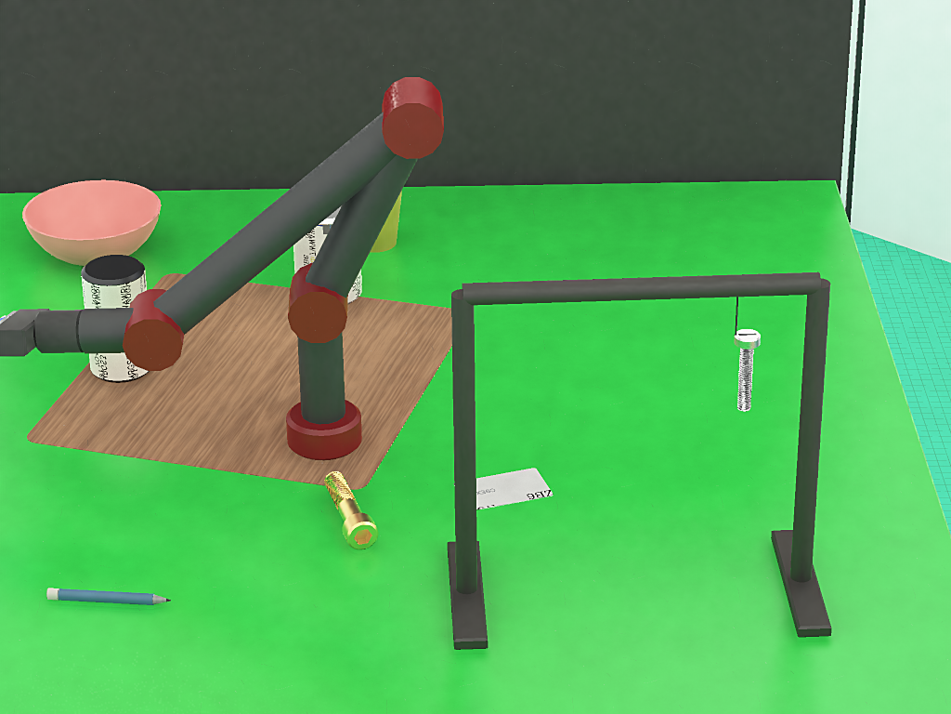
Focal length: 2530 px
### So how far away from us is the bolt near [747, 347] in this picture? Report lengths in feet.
7 ft

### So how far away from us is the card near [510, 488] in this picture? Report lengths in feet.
8 ft

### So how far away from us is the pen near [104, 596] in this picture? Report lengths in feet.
8 ft

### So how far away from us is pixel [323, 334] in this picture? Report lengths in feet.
8 ft

